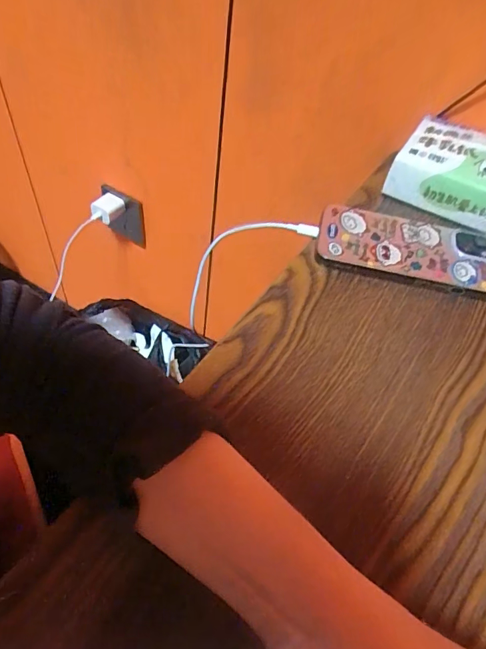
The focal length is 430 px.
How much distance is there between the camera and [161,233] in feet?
2.665

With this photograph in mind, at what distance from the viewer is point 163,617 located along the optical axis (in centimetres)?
18.8

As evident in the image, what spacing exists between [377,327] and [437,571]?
166 millimetres

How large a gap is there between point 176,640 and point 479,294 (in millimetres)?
318

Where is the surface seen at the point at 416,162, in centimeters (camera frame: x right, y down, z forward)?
(13.5, -12.0, 39.4)

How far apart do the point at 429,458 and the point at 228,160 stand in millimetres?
393

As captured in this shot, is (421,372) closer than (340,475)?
No

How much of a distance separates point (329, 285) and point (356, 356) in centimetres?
6.4

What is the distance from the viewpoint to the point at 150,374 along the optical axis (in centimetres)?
25.7

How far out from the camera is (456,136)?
41.1 cm

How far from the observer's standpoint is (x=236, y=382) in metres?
0.281

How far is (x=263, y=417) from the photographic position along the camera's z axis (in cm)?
26.9

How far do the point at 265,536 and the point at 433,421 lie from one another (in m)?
0.161

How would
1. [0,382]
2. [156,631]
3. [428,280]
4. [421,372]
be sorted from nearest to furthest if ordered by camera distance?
[156,631]
[0,382]
[421,372]
[428,280]

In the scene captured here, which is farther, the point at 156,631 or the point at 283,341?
the point at 283,341

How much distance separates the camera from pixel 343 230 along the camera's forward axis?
374 mm

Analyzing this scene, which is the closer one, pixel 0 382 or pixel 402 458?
pixel 0 382

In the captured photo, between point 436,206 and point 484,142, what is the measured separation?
5.6cm

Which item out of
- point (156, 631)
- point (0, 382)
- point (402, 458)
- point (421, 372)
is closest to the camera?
point (156, 631)

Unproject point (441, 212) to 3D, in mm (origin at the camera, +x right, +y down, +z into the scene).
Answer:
(162, -85, 404)

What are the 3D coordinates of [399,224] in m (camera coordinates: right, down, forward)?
(0.123, -0.072, 0.384)

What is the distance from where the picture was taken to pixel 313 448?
0.262 m

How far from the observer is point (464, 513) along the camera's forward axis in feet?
0.799
